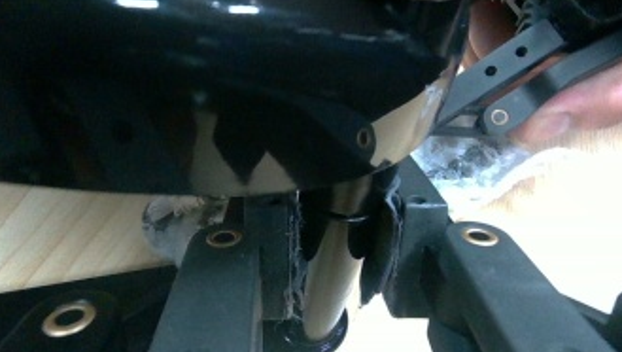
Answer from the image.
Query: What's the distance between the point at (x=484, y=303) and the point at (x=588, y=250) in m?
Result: about 0.146 m
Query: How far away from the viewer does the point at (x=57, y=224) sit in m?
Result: about 0.151 m
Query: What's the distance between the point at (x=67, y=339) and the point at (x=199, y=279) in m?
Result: about 0.020 m
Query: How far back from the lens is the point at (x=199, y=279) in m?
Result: about 0.066 m
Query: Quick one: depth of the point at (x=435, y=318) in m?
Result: about 0.078 m
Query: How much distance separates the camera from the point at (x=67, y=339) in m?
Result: about 0.054 m
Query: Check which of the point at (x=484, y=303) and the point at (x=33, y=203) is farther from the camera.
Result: the point at (x=33, y=203)
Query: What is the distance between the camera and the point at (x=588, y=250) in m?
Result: about 0.173 m
